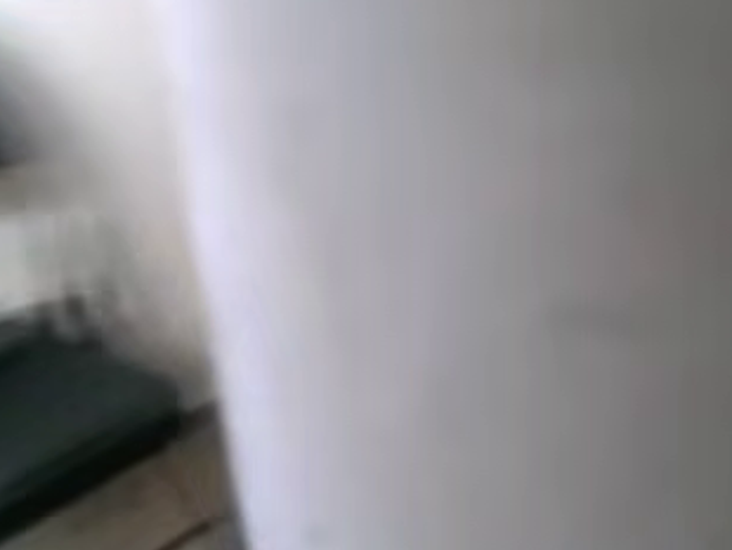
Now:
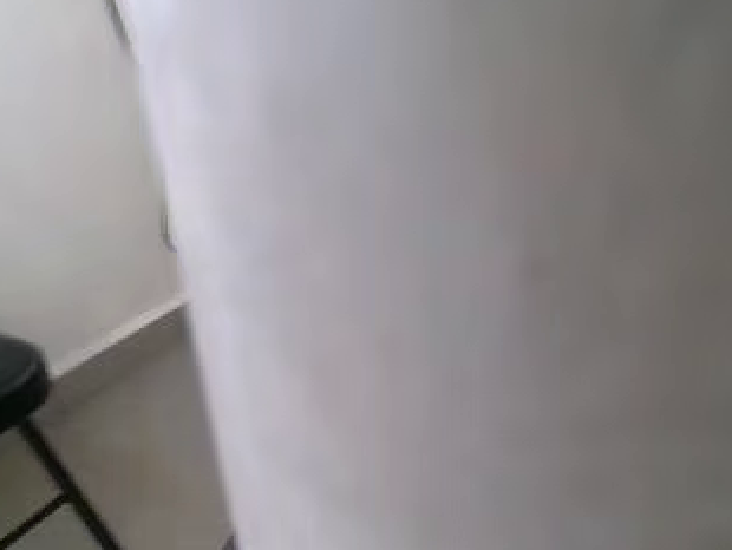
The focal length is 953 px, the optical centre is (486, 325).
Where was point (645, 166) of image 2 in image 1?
out of view
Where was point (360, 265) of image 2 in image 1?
out of view
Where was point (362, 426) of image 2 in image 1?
out of view
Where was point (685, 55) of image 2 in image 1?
out of view
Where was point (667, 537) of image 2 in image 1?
out of view
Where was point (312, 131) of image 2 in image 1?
out of view
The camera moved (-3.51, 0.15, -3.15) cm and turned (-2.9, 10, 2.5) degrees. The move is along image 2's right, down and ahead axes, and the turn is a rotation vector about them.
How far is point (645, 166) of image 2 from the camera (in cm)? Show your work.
In image 1: out of view, so can't triangulate
Depth by eye ≈ 4.2 cm
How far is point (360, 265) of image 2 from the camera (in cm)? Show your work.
In image 1: out of view, so can't triangulate
Depth by eye ≈ 4.7 cm
